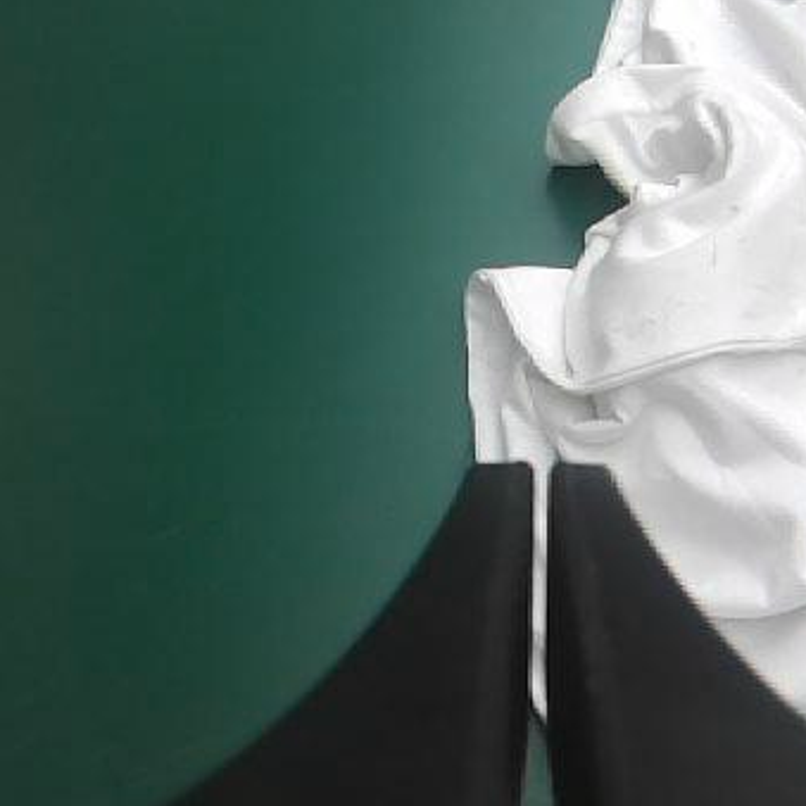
Prompt: how far the fabric at (800,353) from gripper fingers
1: 0.323 m
2: 0.667 m
Response: 1

